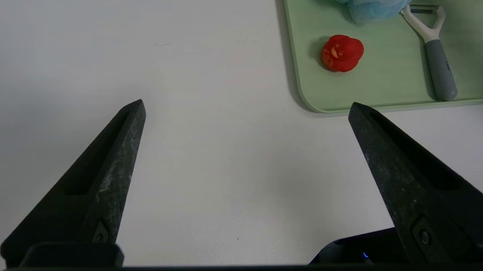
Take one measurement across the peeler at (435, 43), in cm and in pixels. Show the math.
Real size ≈ 13.7 cm
Endpoints: (419, 4), (456, 93)
Size in the image = √((456 - 419)² + (93 - 4)²) = 96 px
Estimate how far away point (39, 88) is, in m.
0.265
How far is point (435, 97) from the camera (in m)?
0.370
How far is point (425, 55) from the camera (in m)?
0.379
